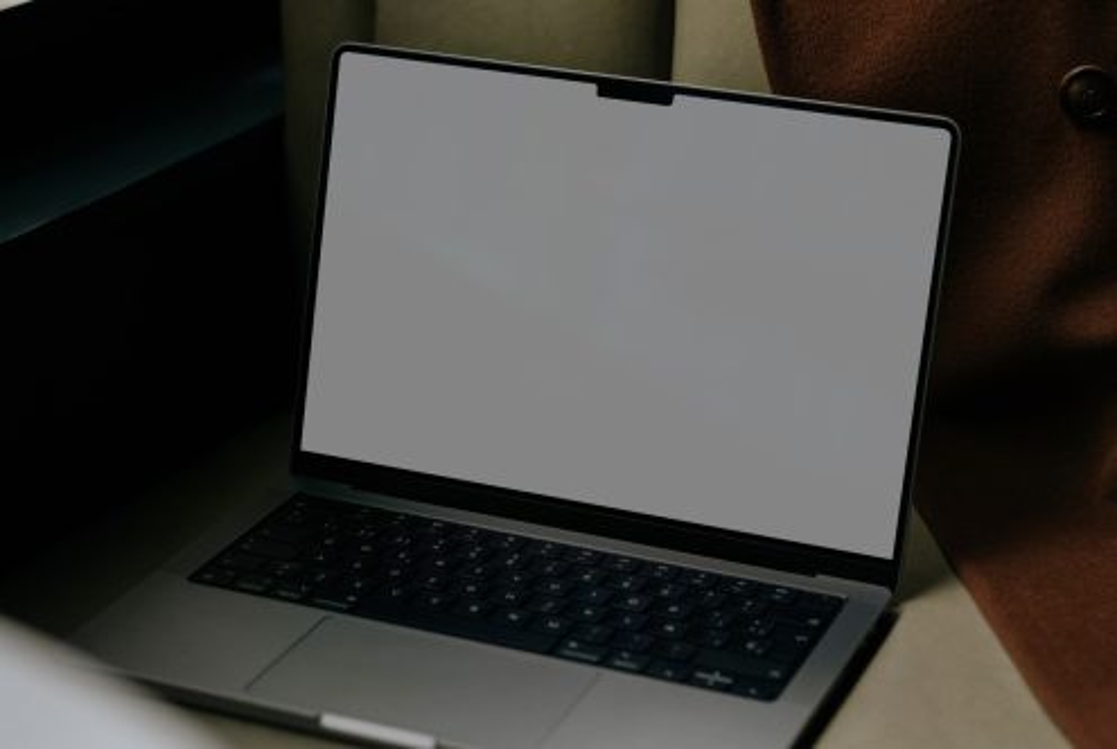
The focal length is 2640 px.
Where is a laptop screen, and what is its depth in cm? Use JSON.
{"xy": [626, 296], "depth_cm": 124.6}
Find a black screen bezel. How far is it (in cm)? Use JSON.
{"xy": [594, 513], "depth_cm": 124.2}
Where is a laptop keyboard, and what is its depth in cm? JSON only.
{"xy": [529, 594], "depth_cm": 118.6}
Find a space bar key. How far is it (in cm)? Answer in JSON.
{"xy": [459, 628], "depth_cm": 116.6}
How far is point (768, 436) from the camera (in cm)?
121.6
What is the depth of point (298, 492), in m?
1.285
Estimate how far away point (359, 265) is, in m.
1.286
